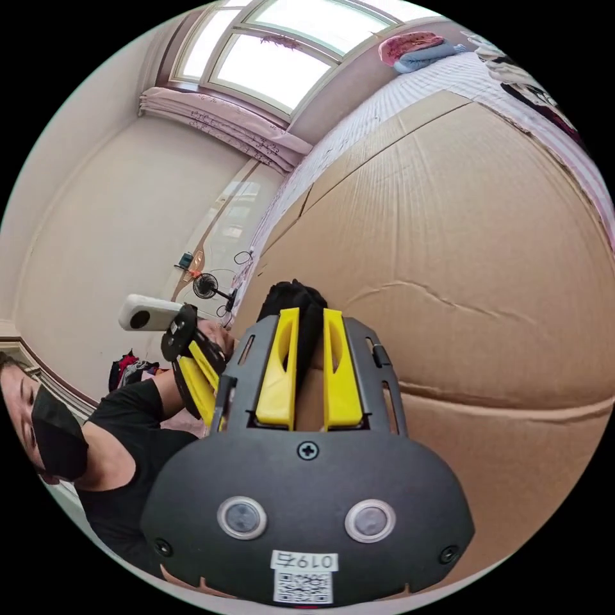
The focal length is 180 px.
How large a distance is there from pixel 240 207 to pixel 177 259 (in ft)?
3.72

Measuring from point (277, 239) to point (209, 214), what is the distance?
172.1 centimetres

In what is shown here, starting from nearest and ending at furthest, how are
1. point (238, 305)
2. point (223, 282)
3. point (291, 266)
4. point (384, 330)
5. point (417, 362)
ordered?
point (417, 362), point (384, 330), point (291, 266), point (238, 305), point (223, 282)

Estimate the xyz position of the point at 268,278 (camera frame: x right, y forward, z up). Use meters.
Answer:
(-0.205, 0.873, 0.164)

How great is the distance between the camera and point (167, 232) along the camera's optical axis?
1.77 metres

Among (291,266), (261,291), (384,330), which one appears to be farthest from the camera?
(261,291)

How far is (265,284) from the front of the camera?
0.87m

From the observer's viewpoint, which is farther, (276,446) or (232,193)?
(232,193)

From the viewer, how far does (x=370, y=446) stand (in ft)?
0.15

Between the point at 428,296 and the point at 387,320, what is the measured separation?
6.0 centimetres

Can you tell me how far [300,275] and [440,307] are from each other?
0.41 meters

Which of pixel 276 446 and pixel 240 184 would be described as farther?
pixel 240 184

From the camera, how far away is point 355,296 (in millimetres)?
292

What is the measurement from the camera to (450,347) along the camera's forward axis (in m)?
0.14

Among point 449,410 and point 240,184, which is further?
point 240,184

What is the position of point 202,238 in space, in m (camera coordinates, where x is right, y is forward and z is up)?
(-1.355, 1.944, 0.930)

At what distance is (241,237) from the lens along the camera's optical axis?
2.17m

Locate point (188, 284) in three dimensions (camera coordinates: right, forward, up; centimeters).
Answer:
(-139.9, 178.7, 31.2)

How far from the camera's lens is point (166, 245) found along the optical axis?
5.795ft

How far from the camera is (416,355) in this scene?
0.566 feet

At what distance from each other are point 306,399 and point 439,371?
0.726ft

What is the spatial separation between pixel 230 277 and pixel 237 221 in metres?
0.85

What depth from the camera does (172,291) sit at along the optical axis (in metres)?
1.73
